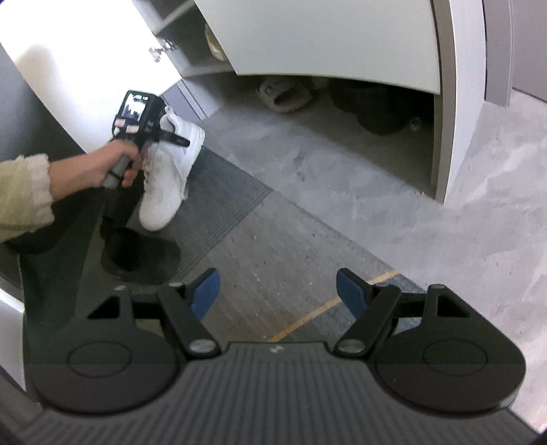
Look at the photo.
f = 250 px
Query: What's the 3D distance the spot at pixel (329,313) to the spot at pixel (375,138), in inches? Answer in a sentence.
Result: The distance separating the spot at pixel (329,313) and the spot at pixel (375,138) is roughly 12 in.
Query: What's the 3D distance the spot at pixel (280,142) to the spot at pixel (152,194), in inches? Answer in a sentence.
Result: The distance separating the spot at pixel (280,142) and the spot at pixel (152,194) is roughly 11 in.
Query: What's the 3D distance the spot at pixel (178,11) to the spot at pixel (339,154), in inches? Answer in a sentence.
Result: The distance separating the spot at pixel (178,11) and the spot at pixel (339,154) is roughly 19 in.
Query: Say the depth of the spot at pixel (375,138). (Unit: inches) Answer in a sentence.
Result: Along the camera's viewing axis, the spot at pixel (375,138) is 17 in out.
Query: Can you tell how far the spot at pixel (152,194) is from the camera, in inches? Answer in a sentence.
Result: The distance from the camera to the spot at pixel (152,194) comes out to 19 in.
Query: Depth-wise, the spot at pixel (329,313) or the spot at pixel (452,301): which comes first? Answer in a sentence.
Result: From the camera's viewpoint, the closer of the spot at pixel (329,313) and the spot at pixel (452,301) is the spot at pixel (452,301).
